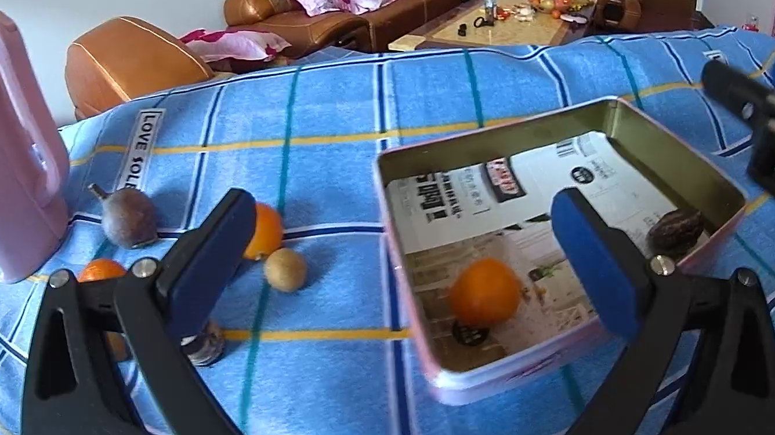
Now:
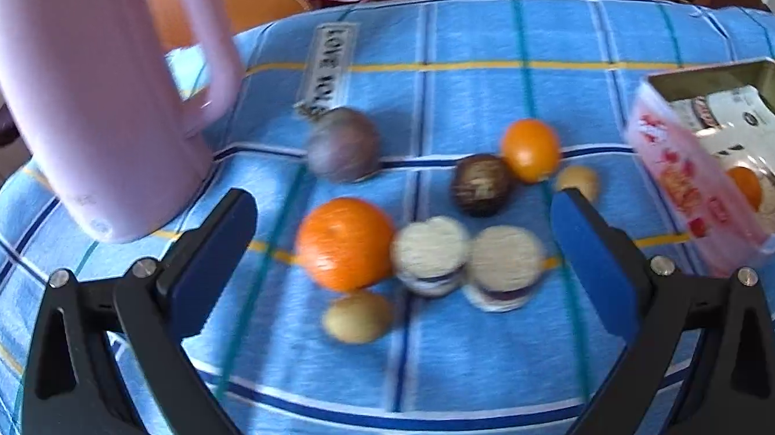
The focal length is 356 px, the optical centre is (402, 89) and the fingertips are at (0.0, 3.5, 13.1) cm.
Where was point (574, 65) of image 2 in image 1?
[340, 139]
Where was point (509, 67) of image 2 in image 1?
[271, 146]
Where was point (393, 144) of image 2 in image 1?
[170, 218]
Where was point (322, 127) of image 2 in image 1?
[106, 205]
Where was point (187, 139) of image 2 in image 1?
[42, 208]
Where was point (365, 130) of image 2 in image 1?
[132, 208]
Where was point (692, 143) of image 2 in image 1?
[395, 236]
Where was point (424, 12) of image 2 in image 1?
[216, 95]
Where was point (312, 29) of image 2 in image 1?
[135, 115]
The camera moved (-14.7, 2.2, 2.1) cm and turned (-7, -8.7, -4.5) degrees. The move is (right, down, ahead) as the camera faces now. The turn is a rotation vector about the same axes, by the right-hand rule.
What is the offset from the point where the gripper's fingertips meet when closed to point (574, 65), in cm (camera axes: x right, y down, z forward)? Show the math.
Same point in image 1: (340, 139)
Lens distortion: too large to triangulate
Depth by eye ≈ 26.1 cm
Right of the camera ≈ 13.8 cm
Down from the camera ≈ -1.9 cm
From the fingertips = (right, down, depth) - fingertips = (13.8, -1.9, 26.1) - (0.0, 3.5, 13.1) = (13.8, -5.4, 13.0) cm
Is that point where the fingertips would close? no
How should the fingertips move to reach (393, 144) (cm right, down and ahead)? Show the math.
Same point in image 1: (170, 218)
Lens distortion: too large to triangulate
Depth by eye ≈ 23.9 cm
Right of the camera = (x - centre x) · depth / focal length = (393 - 402) · 23.9 / 356 = -0.6 cm
Down from the camera = (y - centre y) · depth / focal length = (144 - 89) · 23.9 / 356 = 3.7 cm
From the fingertips = (right, down, depth) - fingertips = (-0.6, 3.7, 23.9) - (0.0, 3.5, 13.1) = (-0.6, 0.2, 10.8) cm
Is that point where the fingertips would close? no
